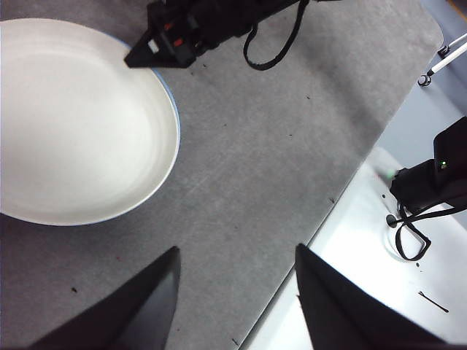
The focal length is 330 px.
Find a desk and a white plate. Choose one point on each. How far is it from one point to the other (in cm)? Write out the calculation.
Desk: at (241, 161), depth ≈ 40.8 cm
White plate: at (74, 131), depth ≈ 30.8 cm
Offset across the image ≈ 15.7 cm
Depth offset = 40.8 − 30.8 = 10.0 cm
Total distance = √(offset across the image² + depth offset²) = √(15.7² + 10.0²) = 18.6 cm
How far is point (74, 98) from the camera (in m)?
0.313
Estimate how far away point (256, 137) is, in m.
0.431
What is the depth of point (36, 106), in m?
0.298
